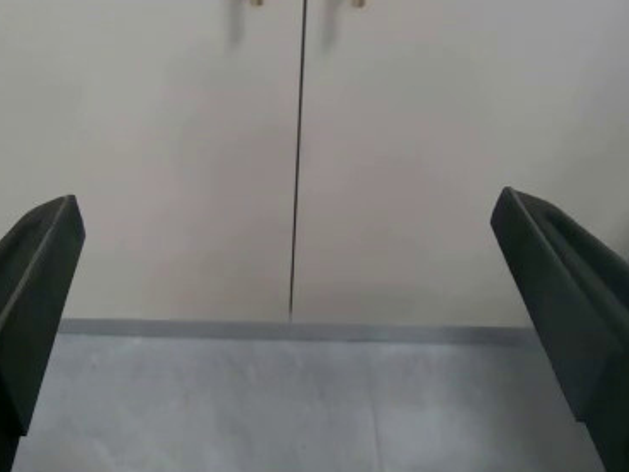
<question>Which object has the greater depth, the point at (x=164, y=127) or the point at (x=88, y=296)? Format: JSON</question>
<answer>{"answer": "point at (x=88, y=296)"}</answer>
